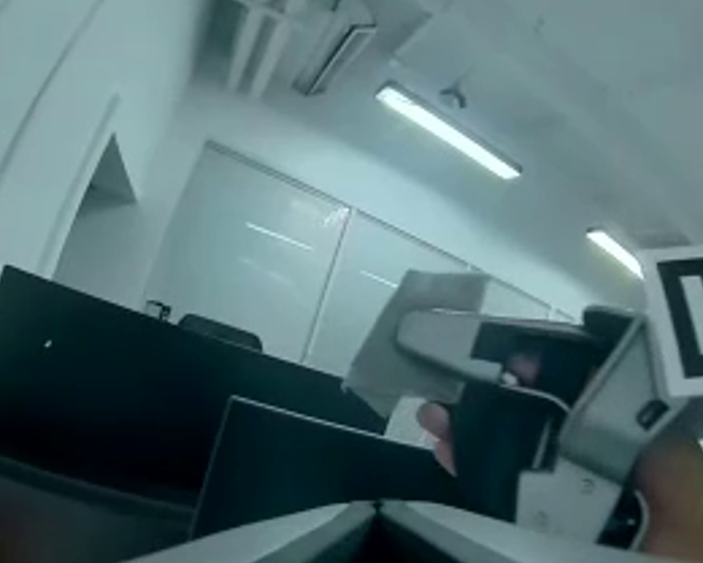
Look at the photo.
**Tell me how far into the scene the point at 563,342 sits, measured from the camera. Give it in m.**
0.16 metres.

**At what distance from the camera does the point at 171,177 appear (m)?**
2.60 metres.

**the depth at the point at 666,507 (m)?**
0.12 metres.

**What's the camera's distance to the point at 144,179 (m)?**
2.46 metres.

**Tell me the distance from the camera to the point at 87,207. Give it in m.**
2.36 metres.

